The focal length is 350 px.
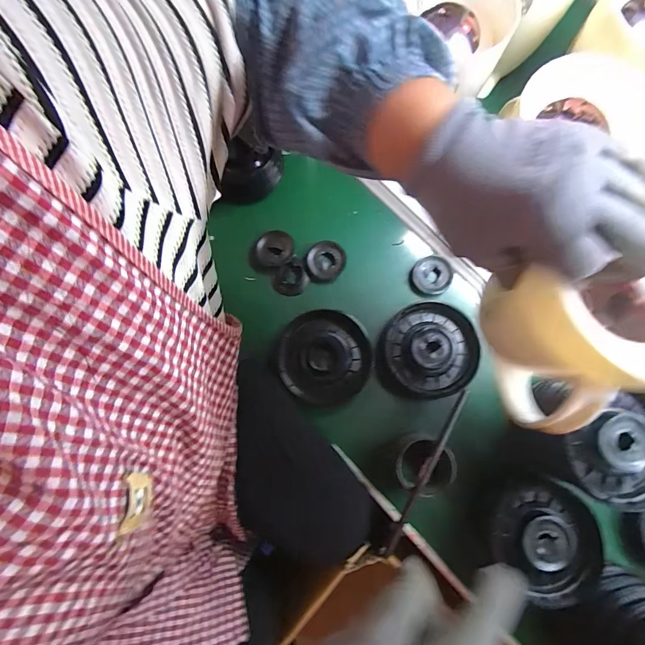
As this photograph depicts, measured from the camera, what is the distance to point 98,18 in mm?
181

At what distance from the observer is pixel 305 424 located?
20.67 inches

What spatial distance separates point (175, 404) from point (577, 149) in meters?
0.306

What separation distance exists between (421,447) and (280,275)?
1.055 ft

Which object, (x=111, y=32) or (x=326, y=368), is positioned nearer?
(x=111, y=32)

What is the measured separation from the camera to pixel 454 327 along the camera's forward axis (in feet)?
1.769

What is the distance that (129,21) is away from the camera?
19.5 centimetres

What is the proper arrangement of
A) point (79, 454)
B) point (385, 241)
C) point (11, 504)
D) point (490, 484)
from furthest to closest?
point (385, 241) → point (490, 484) → point (79, 454) → point (11, 504)

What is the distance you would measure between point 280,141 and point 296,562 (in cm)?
50.7

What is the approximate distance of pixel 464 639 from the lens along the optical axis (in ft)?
0.671

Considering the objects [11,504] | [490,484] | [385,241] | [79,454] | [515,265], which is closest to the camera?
[11,504]

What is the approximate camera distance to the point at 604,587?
438mm

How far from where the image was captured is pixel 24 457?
0.565ft

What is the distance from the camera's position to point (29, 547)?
7.15 inches

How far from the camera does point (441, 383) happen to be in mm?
533

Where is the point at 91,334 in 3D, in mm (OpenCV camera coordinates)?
(-136, 7, 208)

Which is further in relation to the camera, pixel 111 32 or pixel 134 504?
pixel 134 504

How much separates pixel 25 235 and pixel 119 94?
0.306 feet

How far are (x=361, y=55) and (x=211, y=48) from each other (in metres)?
0.097

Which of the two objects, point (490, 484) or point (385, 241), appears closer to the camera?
point (490, 484)

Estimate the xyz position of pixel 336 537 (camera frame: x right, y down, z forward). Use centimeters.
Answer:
(1.8, 28.2, 46.4)

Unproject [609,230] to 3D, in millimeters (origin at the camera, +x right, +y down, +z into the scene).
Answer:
(156, -50, 192)

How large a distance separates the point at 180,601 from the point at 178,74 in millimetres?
559
